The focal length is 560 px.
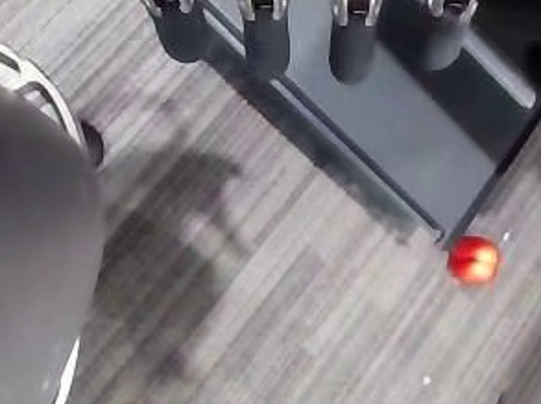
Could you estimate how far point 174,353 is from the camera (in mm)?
580

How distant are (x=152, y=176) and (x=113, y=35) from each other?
139 mm

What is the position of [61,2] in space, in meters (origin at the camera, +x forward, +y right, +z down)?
(0.553, -0.193, -0.187)

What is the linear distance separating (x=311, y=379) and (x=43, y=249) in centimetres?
50.8

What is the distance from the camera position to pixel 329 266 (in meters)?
0.62

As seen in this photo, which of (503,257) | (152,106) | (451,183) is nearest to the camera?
(451,183)

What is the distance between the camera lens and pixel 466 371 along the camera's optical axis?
66.0 cm

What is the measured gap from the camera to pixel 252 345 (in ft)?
1.96

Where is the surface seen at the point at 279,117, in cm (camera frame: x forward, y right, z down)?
(60.2, 1.2, -9.1)

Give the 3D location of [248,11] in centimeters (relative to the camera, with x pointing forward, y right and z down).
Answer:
(15.5, -0.5, -5.2)

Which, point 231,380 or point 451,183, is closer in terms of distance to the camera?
point 451,183

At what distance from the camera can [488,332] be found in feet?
2.19

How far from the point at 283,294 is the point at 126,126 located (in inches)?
9.22

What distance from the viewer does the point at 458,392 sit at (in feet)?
2.15

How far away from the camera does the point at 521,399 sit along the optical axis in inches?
26.81

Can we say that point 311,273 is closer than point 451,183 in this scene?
No

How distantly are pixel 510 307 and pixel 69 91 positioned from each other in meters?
0.56

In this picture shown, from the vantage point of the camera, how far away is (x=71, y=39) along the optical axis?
0.56m

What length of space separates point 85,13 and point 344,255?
0.36m

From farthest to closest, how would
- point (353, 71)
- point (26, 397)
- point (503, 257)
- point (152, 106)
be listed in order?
point (503, 257)
point (152, 106)
point (353, 71)
point (26, 397)

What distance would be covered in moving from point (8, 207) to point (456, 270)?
21.45 inches

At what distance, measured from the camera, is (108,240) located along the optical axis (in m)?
0.56

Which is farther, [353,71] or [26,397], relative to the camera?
[353,71]
